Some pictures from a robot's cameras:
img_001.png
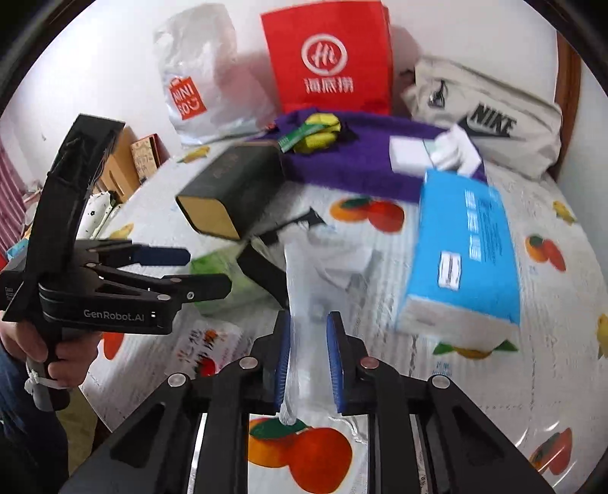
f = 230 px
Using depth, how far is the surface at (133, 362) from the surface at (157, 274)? Around 0.107 metres
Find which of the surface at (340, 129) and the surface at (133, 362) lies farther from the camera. The surface at (340, 129)
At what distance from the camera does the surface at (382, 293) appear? Around 0.192 metres
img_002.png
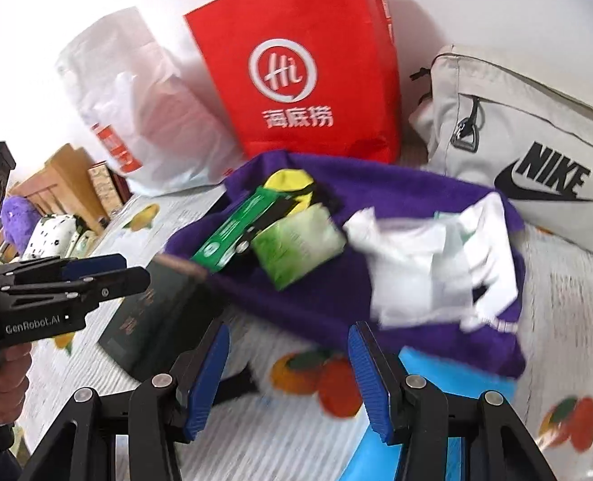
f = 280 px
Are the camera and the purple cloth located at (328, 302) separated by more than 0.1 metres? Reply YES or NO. YES
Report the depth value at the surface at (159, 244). Around 0.376 metres
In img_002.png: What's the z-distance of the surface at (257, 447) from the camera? Around 0.177 metres
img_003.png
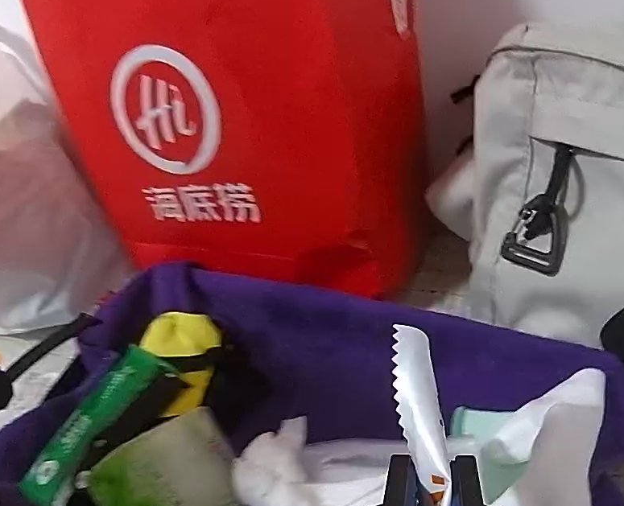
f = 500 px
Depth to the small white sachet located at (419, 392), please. Around 0.113 metres
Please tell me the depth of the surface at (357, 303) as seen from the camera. Around 0.285 metres
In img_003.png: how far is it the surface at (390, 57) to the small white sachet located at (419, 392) Around 0.218 metres
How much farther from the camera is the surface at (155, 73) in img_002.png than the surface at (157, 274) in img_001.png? 0.071 metres
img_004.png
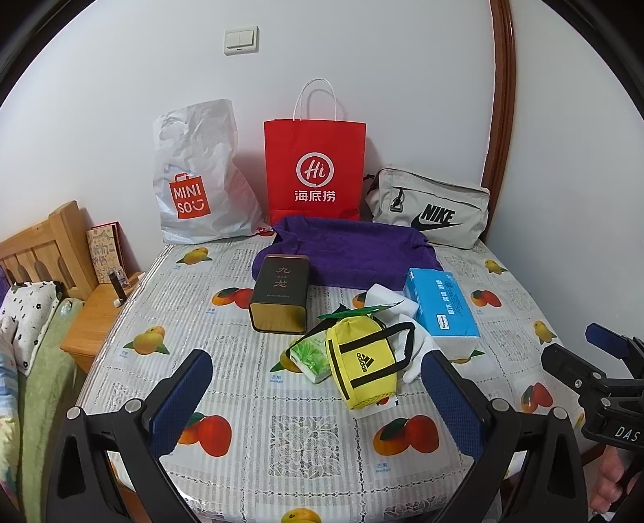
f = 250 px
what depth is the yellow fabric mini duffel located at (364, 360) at Around 0.284 metres
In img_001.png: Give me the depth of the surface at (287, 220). Around 0.260 metres
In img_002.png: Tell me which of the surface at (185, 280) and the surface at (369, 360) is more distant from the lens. The surface at (185, 280)
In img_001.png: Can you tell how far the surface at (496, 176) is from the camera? Around 0.280 metres
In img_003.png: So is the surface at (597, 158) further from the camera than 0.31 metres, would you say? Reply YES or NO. NO
